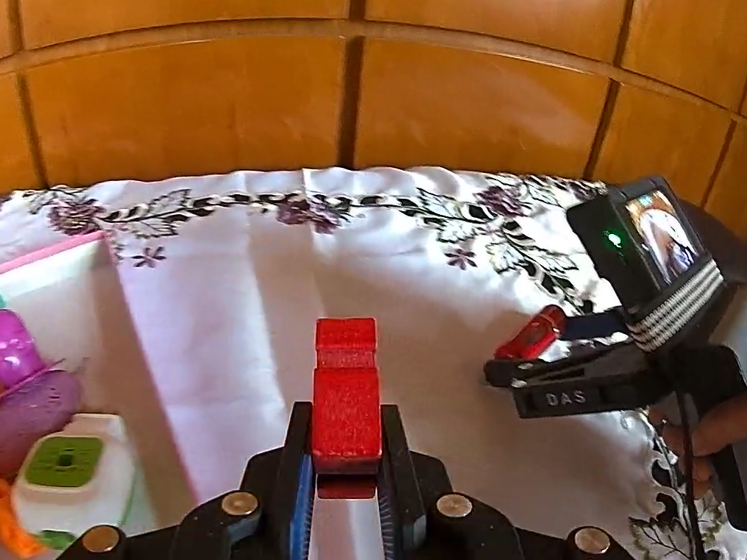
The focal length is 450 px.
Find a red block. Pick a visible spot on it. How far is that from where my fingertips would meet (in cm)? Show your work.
Where the fingertips would meet: at (341, 415), depth ≈ 13.1 cm
Red block: at (347, 388), depth ≈ 10.3 cm
Ahead = object depth - fingertip depth = 10.3 - 13.1 = -2.8 cm
Right of the fingertips ≈ 0.1 cm
Down from the fingertips ≈ -1.4 cm
Straight-line distance = √(ahead² + right² + down²) = √((-2.8)² + 0.1² + (-1.4)²) = 3.1 cm
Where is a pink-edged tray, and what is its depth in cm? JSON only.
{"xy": [82, 255], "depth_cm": 31.0}
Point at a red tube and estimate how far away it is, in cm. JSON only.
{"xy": [534, 332], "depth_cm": 28.9}
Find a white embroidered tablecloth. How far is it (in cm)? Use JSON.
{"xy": [229, 314], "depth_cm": 30.2}
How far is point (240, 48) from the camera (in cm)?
42.3
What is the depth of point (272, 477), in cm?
8.5
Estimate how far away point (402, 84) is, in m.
0.486
